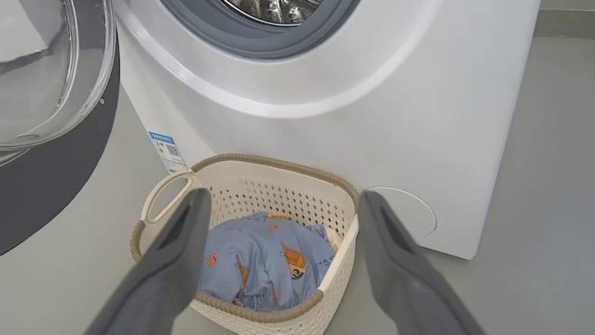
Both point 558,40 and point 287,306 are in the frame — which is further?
point 558,40

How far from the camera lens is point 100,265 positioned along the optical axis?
2.038 ft

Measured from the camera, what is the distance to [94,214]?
71.7cm

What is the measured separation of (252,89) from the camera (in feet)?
1.651

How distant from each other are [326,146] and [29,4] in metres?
0.383

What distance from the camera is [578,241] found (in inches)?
20.84

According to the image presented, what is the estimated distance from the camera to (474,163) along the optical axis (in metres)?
0.402

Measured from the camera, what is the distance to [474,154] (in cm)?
39.4

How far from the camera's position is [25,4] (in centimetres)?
37.8

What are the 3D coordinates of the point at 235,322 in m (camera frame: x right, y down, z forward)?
(-0.067, 0.165, 0.411)

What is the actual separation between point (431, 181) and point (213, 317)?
296 millimetres

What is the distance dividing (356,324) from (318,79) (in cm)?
30.7

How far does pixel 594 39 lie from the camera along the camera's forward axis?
0.893 meters

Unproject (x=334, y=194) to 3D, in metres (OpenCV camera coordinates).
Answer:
(0.048, 0.035, 0.518)

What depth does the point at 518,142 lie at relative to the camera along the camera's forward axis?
67.9 cm

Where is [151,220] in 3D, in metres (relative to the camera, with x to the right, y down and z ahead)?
(-0.201, 0.073, 0.510)

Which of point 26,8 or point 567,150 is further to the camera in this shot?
point 567,150

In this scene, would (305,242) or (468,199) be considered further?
(305,242)

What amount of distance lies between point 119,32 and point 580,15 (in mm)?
993

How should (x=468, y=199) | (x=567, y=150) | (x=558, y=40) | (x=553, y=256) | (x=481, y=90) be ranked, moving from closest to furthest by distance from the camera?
(x=481, y=90)
(x=468, y=199)
(x=553, y=256)
(x=567, y=150)
(x=558, y=40)

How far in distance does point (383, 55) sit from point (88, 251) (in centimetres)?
58.8

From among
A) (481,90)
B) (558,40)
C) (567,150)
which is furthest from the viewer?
(558,40)

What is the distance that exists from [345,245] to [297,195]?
0.170 m
